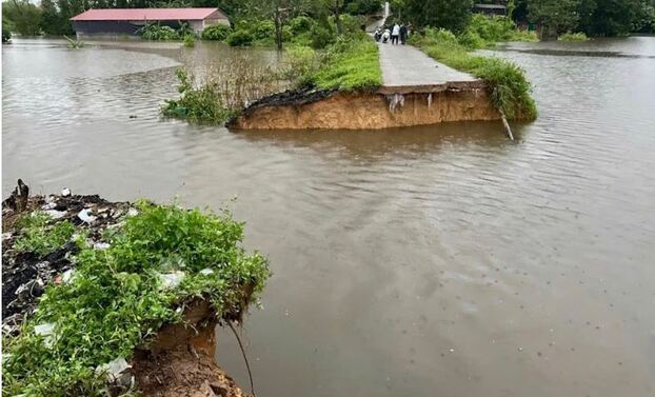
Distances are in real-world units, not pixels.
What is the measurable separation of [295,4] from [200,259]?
44501mm

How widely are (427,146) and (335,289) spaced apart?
6444 mm

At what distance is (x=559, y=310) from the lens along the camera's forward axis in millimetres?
5277

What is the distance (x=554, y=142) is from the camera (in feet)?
38.7

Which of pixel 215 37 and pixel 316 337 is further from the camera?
pixel 215 37

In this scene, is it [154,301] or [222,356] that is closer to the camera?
[154,301]

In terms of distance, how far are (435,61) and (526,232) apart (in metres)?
13.1

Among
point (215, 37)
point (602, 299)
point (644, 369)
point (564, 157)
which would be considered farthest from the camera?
point (215, 37)

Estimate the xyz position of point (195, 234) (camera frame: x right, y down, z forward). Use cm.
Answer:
(-95, 26, 403)

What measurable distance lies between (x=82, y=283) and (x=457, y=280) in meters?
3.74

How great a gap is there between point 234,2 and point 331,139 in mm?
52520

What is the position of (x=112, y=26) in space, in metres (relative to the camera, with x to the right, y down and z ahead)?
(-22.75, -18.14, 59.22)

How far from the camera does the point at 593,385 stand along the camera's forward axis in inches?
169

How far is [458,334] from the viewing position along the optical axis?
4895mm

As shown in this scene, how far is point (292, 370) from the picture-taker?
14.7ft

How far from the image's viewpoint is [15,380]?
2.92 metres

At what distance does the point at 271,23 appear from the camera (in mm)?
47844

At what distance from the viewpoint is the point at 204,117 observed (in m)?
14.0

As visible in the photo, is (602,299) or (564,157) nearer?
(602,299)

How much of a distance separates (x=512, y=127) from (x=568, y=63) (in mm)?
16812

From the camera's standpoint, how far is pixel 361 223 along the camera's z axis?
24.1ft

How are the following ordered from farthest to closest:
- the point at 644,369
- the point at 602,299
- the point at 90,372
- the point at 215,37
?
the point at 215,37 → the point at 602,299 → the point at 644,369 → the point at 90,372

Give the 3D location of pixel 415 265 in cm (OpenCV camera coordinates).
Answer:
(96, 74, 613)
